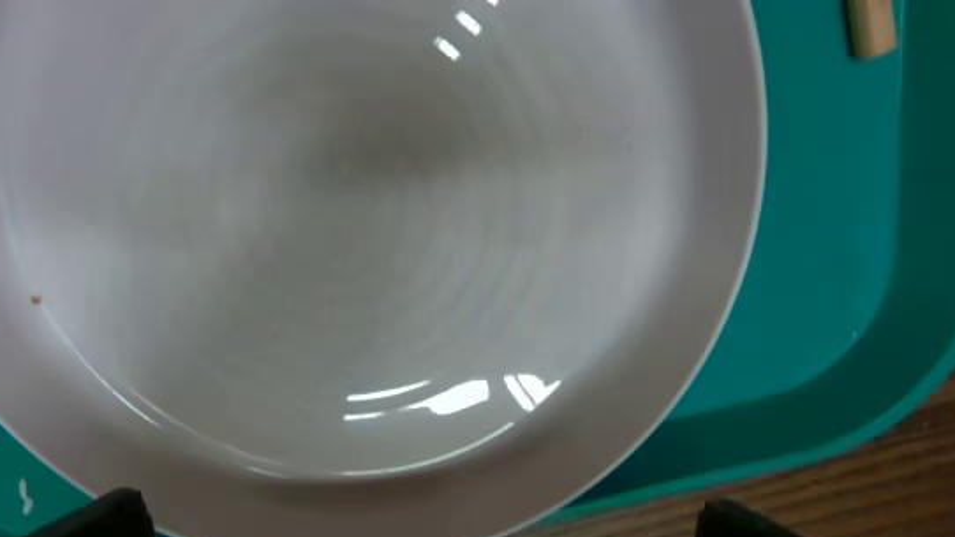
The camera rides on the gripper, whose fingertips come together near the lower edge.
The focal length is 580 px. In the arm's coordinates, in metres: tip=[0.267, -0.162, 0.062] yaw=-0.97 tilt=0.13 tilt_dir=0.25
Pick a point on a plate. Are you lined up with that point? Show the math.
Plate: pixel (319, 245)
Going straight down, the gripper lands at: (410, 367)
Error right in the picture ≈ -0.023 m
Error up in the picture ≈ 0.034 m
Picture right, in the arm's axes = (cos(yaw), sin(yaw)) = (cos(-0.97), sin(-0.97)) = (0.565, -0.825)
Picture up, in the arm's axes = (-sin(yaw), cos(yaw)) = (0.825, 0.565)
Move = error right * picture right + error up * picture up = -0.023 * (0.565, -0.825) + 0.034 * (0.825, 0.565) = (0.015, 0.038) m
Goal = tip + move = (0.267, -0.162) + (0.015, 0.038) = (0.282, -0.124) m
Distance to move = sqrt(0.015^2 + 0.038^2) = 0.041 m
Lined up (within 0.02 m)? 0.041 >= 0.02, so no
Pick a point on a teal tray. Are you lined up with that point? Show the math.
Teal tray: pixel (858, 310)
Going straight down, the gripper lands at: (410, 367)
Error right in the picture ≈ 0.124 m
Error up in the picture ≈ 0.016 m
Picture right, in the arm's axes = (cos(yaw), sin(yaw)) = (cos(-0.97), sin(-0.97)) = (0.565, -0.825)
Picture up, in the arm's axes = (-sin(yaw), cos(yaw)) = (0.825, 0.565)
Move = error right * picture right + error up * picture up = 0.124 * (0.565, -0.825) + 0.016 * (0.825, 0.565) = (0.083, -0.093) m
Goal = tip + move = (0.267, -0.162) + (0.083, -0.093) = (0.350, -0.255) m
Distance to move = sqrt(0.083^2 + (-0.093)^2) = 0.125 m
Lined up (within 0.02 m)? 0.125 >= 0.02, so no
